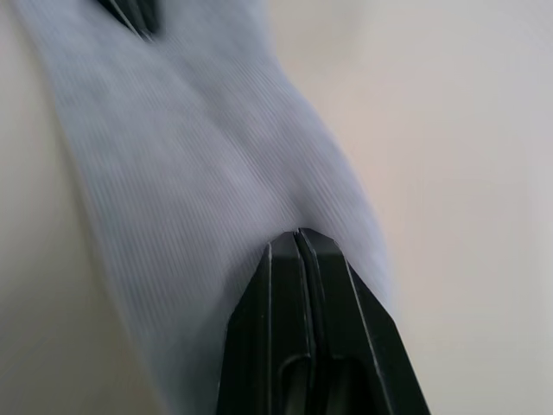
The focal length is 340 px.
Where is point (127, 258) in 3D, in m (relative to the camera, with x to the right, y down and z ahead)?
(-0.034, 0.012, 0.078)

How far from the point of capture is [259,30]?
0.386ft

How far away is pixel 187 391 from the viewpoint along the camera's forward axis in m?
0.069

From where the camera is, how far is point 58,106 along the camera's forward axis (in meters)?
0.094

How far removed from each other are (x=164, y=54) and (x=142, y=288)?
75 mm

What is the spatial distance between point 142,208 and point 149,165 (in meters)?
0.012

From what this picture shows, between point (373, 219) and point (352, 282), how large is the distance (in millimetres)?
33

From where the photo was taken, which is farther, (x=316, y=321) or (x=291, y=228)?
(x=291, y=228)

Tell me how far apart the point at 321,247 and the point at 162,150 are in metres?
0.050

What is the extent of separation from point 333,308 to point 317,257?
0.013 metres

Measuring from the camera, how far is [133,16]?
4.26 inches

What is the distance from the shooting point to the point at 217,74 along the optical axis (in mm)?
107

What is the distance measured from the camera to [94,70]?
0.327 ft

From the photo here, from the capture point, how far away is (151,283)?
77 mm

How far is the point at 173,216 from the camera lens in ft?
0.277

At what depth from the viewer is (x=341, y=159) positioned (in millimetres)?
99

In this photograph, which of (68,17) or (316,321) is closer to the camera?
(316,321)

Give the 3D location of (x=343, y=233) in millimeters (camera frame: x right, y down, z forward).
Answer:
(18, 7, 90)

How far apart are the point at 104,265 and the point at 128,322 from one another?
15mm

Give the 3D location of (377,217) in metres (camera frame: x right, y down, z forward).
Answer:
(0.030, 0.003, 0.099)

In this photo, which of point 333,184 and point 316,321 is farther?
point 333,184
